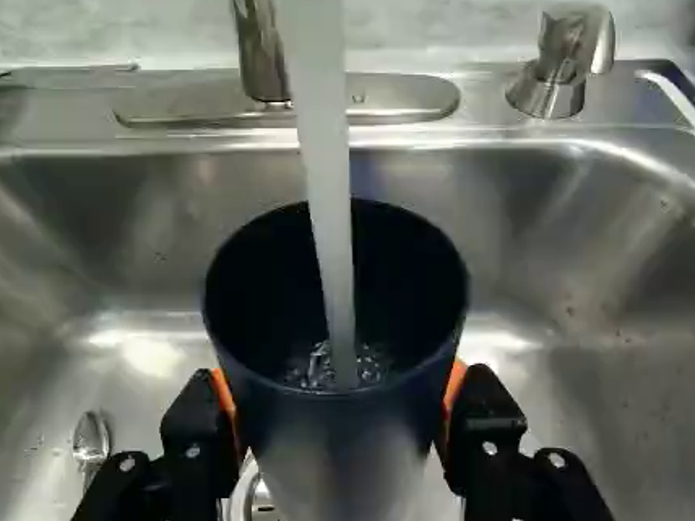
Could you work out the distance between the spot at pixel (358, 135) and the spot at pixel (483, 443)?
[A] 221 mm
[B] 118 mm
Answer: [A] 221 mm
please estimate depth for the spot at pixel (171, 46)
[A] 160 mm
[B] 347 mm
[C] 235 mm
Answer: [B] 347 mm
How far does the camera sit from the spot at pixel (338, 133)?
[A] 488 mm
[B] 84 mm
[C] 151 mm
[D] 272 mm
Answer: [B] 84 mm
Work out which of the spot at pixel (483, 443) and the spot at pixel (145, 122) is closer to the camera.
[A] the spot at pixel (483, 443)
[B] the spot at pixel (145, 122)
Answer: [A] the spot at pixel (483, 443)
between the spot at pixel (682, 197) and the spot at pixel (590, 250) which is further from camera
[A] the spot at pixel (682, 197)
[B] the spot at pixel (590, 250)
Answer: [B] the spot at pixel (590, 250)
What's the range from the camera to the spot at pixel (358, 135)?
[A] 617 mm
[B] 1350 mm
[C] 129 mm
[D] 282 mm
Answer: [D] 282 mm
